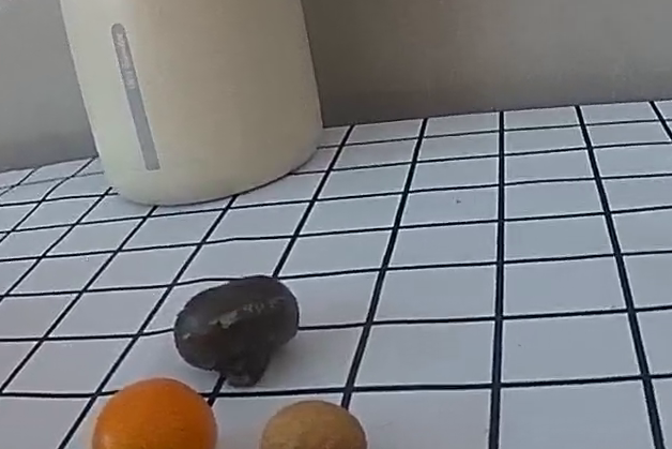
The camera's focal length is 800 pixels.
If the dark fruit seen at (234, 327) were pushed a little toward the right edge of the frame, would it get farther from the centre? no
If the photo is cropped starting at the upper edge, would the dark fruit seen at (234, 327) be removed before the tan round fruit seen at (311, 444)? yes
